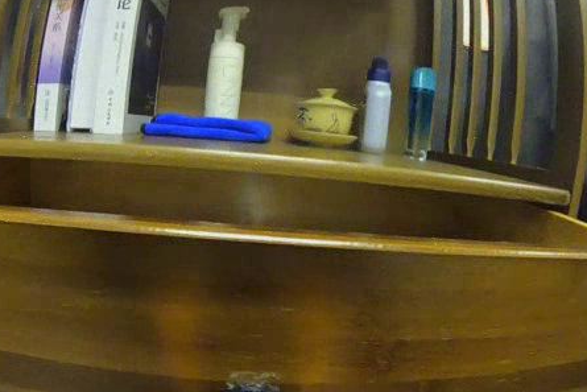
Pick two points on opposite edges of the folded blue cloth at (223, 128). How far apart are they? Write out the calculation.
Actual span ≈ 14.3 cm
Edges: (145, 124), (271, 132)
Span in pixels = sqrt((271 - 145)^2 + (132 - 124)^2) = 126 px
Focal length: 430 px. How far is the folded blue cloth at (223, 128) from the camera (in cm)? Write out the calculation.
Distance from the camera = focal length * actual span / span in pixels = 430 * 14.3 / 126 = 48.8 cm
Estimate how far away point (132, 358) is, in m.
0.14
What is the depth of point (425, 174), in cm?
29.1
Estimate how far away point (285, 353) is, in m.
0.14
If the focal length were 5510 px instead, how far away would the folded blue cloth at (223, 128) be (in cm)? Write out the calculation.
Distance from the camera = focal length * actual span / span in pixels = 5510 * 14.3 / 126 = 625.3 cm
